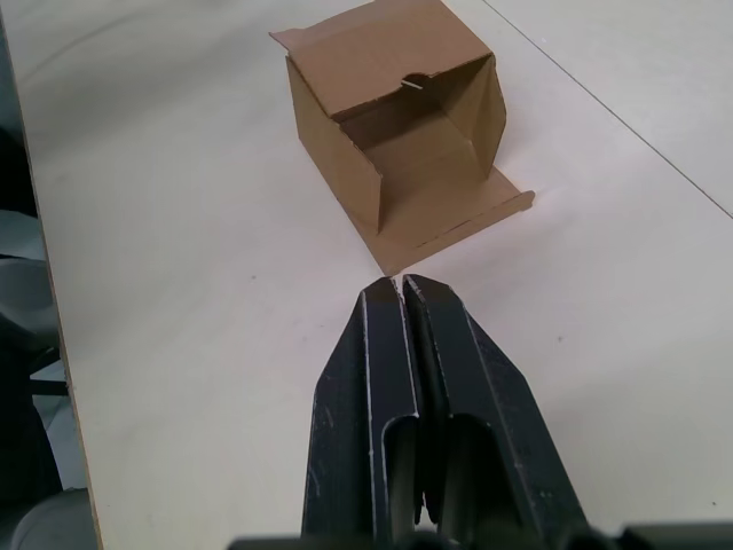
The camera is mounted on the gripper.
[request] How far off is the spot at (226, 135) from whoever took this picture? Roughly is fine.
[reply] about 32 centimeters
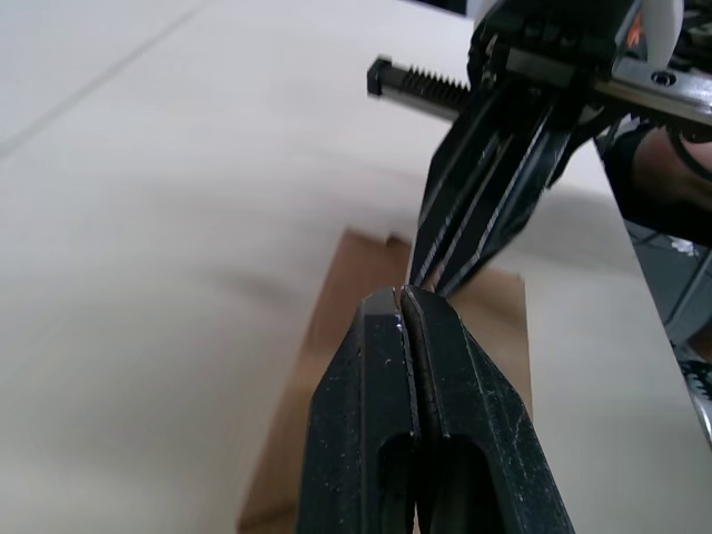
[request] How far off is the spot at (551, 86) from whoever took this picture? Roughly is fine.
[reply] about 12 centimeters
